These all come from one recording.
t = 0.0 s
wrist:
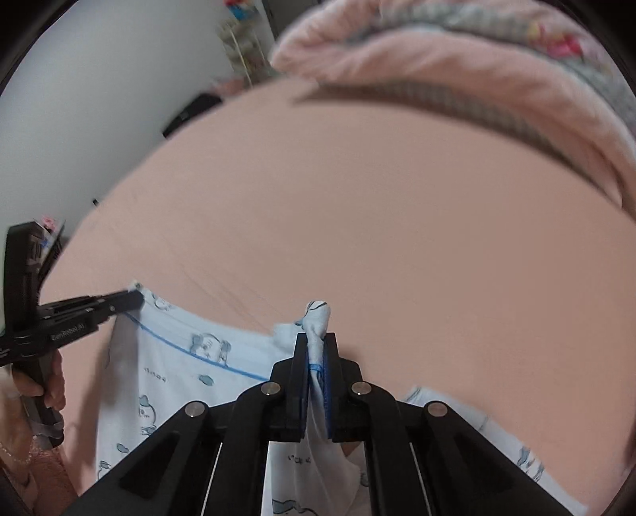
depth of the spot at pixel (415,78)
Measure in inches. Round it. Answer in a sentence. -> The camera sees the spot at pixel (415,78) at a depth of 12 in.
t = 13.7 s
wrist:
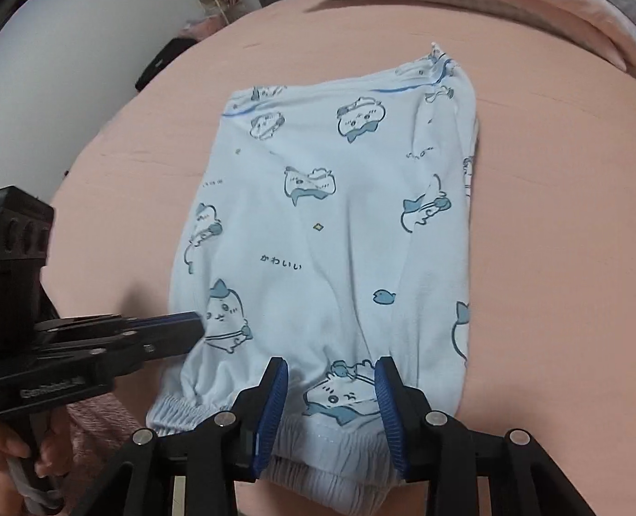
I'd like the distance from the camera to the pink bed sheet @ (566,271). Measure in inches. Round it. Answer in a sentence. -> In camera coordinates, the pink bed sheet @ (566,271) has a depth of 5 in.
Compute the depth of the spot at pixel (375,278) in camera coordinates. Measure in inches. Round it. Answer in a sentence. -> Relative to the camera, the spot at pixel (375,278) sits at a depth of 6 in.
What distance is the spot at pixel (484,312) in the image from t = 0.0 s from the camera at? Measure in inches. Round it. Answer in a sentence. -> From the lens, the spot at pixel (484,312) in the image from t = 0.0 s is about 7 in away.
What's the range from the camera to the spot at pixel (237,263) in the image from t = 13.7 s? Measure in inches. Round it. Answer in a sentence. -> The estimated depth of the spot at pixel (237,263) in the image from t = 13.7 s from the camera is 7 in.
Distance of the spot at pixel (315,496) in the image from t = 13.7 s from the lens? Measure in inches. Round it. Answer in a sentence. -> The spot at pixel (315,496) in the image from t = 13.7 s appears at a camera distance of 4 in.
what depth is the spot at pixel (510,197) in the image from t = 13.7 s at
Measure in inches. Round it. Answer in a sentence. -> The camera sees the spot at pixel (510,197) in the image from t = 13.7 s at a depth of 6 in.
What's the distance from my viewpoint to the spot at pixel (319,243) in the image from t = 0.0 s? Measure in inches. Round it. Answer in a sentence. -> The spot at pixel (319,243) in the image from t = 0.0 s has a depth from the camera of 10 in.
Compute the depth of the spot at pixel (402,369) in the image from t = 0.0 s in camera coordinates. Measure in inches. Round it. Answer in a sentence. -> The scene depth at the spot at pixel (402,369) in the image from t = 0.0 s is 6 in.
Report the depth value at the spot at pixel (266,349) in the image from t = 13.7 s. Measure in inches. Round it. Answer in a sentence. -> The distance from the camera to the spot at pixel (266,349) in the image from t = 13.7 s comes out to 6 in.
